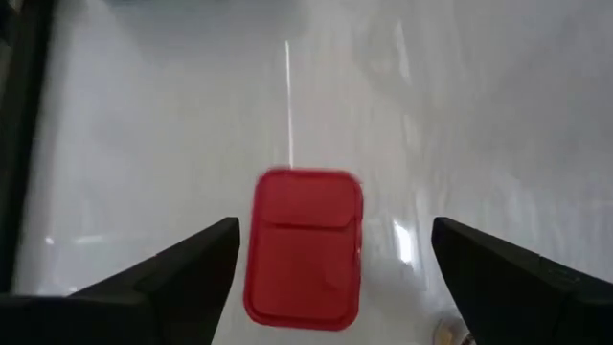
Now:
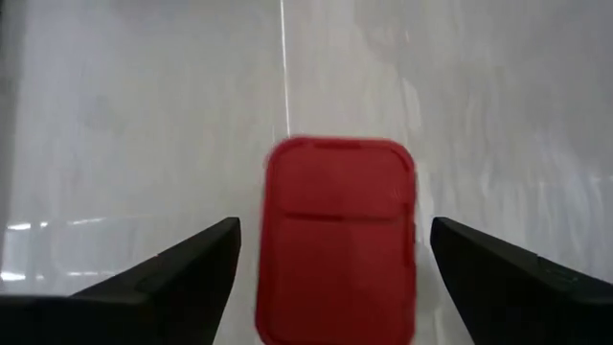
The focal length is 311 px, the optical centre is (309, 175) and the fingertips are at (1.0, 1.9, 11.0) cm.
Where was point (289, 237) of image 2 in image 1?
[270, 241]
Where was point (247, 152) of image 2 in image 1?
[243, 178]
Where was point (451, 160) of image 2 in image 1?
[409, 185]
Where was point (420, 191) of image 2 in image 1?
[369, 208]
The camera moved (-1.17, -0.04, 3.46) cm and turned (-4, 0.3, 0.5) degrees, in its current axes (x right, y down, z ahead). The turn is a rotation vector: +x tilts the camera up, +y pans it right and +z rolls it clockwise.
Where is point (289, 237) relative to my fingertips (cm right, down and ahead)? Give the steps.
Same point in image 1: (270, 241)
Lens distortion: small
With the camera's turn undone = (270, 241) rotated by (4, -0.3, -0.5) degrees = (269, 219)
Shift in x = 269 - 289 = -20 px
Pixels from centre = 269 - 309 = -40 px
Depth = (focal length × move right - pixels from centre × move ahead) / shift = (311 × (-1.17) - (-40) × 3.46) / (-20) = (-363.87 - (-138.4)) / (-20) = -225.47 / (-20) = 11.3 cm
Right of the camera = (x - centre x) × depth / focal length = (289 - 309) × 11.3 / 311 = -0.7 cm
Down from the camera = (y - centre y) × depth / focal length = (237 - 175) × 11.3 / 311 = 2.3 cm
Offset = (right, down, depth) - fingertips = (-0.7, 2.3, 11.3) - (1.0, 1.9, 11.0) = (-1.7, 0.4, 0.3) cm
Would the fingertips close on that exact spot? yes
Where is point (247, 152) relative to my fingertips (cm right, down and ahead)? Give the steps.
Same point in image 1: (243, 178)
Lens distortion: small
With the camera's turn undone = (243, 178) rotated by (4, -0.3, -0.5) degrees = (241, 157)
Shift in x = 241 - 247 = -6 px, too small to triangulate
Estimated depth ≈ 17.1 cm
Right of the camera = (x - centre x) × depth / focal length = (247 - 309) × 17.1 / 311 = -3.4 cm
Down from the camera = (y - centre y) × depth / focal length = (152 - 175) × 17.1 / 311 = -1.3 cm
Offset = (right, down, depth) - fingertips = (-3.4, -1.3, 17.1) - (1.0, 1.9, 11.0) = (-4.4, -3.2, 6.1) cm
Would the fingertips close on that exact spot? no
